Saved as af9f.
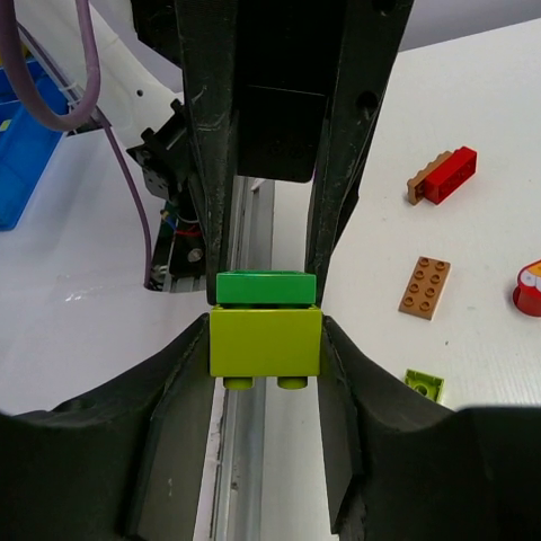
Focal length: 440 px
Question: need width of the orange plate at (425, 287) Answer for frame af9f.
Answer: approximately 3.1 cm

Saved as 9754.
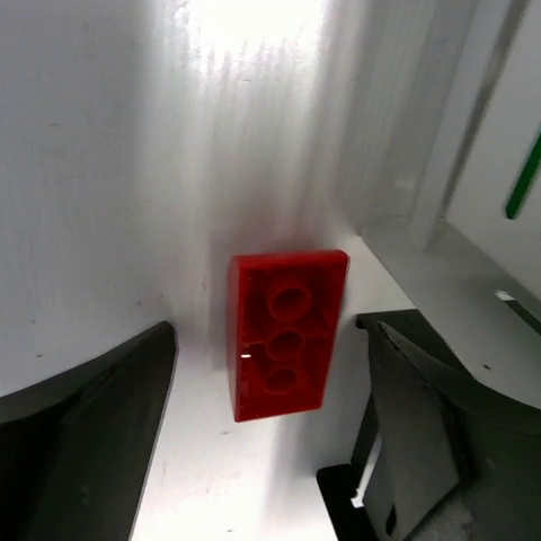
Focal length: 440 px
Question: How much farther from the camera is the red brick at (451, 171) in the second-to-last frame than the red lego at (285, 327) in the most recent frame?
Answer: 34.4 cm

